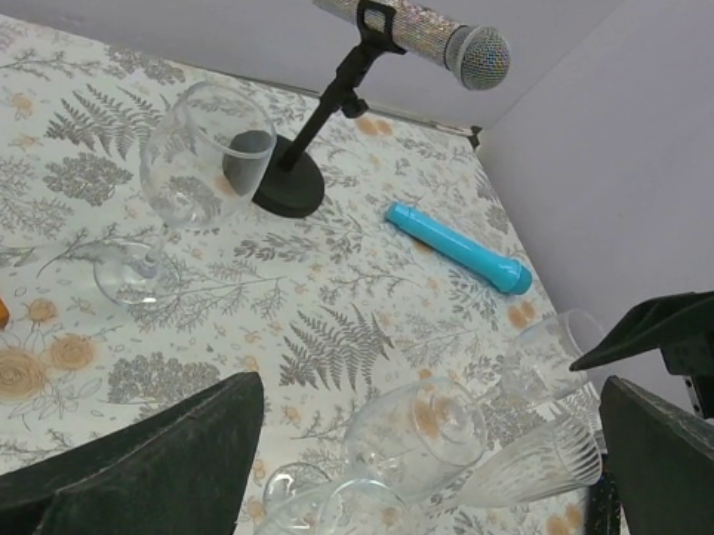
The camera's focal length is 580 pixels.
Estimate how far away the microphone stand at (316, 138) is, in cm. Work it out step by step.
Actual size ≈ 24.6 cm
Endpoints: (275, 212), (391, 5)
Size in pixels = √((391 - 275)² + (212 - 5)²) = 237 px
Depth = focal length × actual size / size in pixels = 580 × 24.6 / 237 = 60.2 cm
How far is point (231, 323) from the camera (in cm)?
53.5
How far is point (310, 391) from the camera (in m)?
0.554
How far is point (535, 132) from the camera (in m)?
1.021
